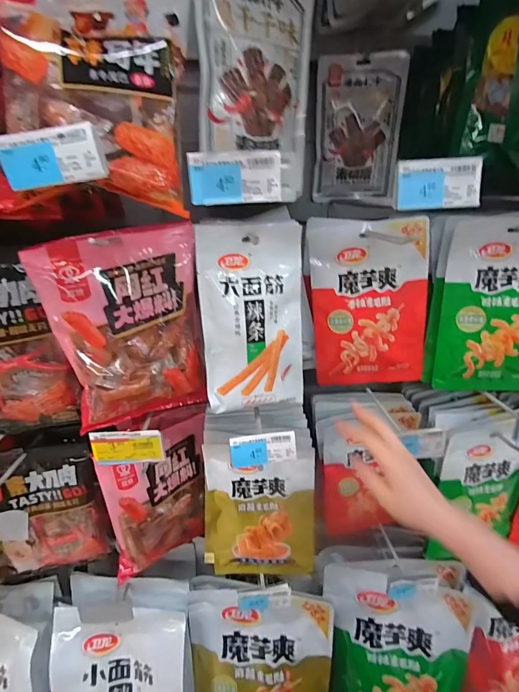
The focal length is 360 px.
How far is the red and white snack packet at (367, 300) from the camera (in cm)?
56.3
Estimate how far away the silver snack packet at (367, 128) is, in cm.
64.0
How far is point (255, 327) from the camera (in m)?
0.49
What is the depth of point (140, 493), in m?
0.58
